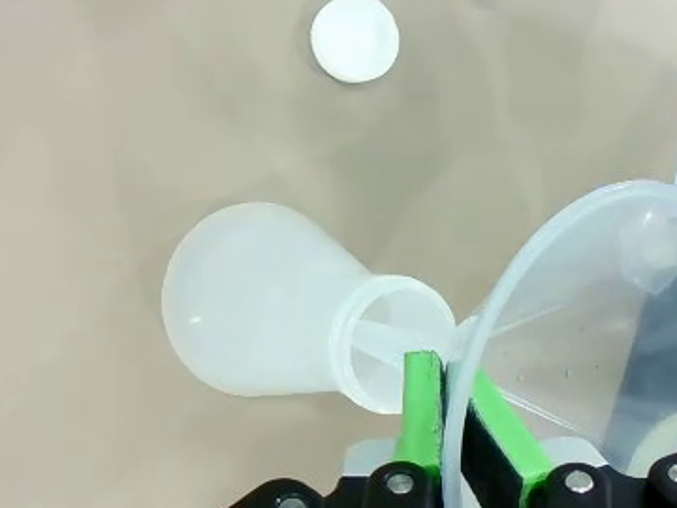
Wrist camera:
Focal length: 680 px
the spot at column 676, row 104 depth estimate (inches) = 20.8
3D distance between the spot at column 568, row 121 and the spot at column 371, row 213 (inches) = 7.0
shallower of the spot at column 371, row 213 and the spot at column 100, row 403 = spot at column 100, row 403
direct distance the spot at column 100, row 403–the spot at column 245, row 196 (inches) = 5.4
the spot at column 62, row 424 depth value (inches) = 13.1
